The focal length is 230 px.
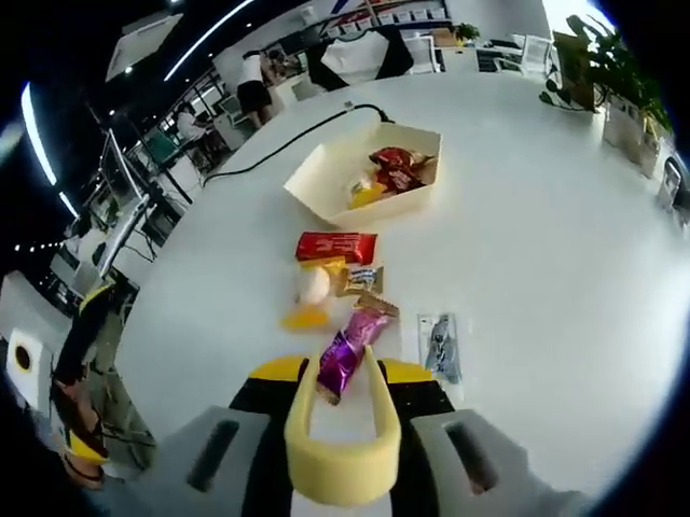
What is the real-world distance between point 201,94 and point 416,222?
6.088m

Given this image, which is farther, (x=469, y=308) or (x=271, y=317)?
(x=271, y=317)

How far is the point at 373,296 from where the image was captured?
176mm

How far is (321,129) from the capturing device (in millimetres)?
470

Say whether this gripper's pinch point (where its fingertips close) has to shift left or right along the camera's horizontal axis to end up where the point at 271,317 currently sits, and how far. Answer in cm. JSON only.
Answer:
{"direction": "left", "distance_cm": 8.1}

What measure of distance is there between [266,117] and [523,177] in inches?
132.55

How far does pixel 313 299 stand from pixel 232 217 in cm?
26.7

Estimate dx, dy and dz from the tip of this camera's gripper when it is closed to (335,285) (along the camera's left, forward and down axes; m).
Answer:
(0.017, 0.066, -0.030)

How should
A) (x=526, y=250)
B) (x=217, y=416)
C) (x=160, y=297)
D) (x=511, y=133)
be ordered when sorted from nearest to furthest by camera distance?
(x=217, y=416), (x=526, y=250), (x=511, y=133), (x=160, y=297)

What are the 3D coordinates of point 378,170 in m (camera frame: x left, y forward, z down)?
(-0.042, 0.242, -0.098)

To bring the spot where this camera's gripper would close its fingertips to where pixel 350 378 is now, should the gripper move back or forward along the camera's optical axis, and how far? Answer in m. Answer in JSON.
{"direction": "forward", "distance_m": 0.023}

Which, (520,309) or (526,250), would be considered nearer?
(520,309)

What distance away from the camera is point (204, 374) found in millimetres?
193

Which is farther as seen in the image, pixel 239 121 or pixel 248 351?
pixel 239 121

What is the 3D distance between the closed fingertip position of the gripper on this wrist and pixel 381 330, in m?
0.035

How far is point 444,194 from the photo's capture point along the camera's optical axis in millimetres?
224

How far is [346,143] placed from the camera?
0.324m

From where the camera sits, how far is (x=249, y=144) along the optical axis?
0.639 m

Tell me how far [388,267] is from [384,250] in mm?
20

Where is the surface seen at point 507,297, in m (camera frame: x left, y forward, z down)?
(-0.128, 0.140, 0.032)

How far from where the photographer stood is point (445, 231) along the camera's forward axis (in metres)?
0.197

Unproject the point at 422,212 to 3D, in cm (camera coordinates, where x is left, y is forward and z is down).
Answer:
(-8.2, 22.1, -4.5)

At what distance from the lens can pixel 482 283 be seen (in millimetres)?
156

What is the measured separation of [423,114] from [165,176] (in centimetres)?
186.5

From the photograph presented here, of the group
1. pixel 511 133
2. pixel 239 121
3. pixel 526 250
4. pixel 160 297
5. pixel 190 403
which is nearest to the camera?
pixel 526 250

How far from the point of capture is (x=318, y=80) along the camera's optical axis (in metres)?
0.794

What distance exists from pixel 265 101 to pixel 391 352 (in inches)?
132.24
